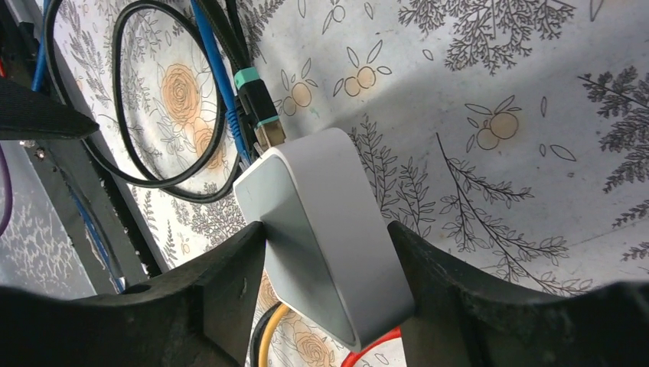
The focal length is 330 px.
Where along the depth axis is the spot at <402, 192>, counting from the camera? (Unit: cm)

15.3

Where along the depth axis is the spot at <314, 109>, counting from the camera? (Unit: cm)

16.7

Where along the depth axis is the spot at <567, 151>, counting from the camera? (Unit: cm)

11.7

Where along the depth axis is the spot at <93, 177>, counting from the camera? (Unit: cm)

31.0

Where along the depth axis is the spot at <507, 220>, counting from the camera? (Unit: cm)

13.3

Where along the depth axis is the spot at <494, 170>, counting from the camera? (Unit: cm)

13.1

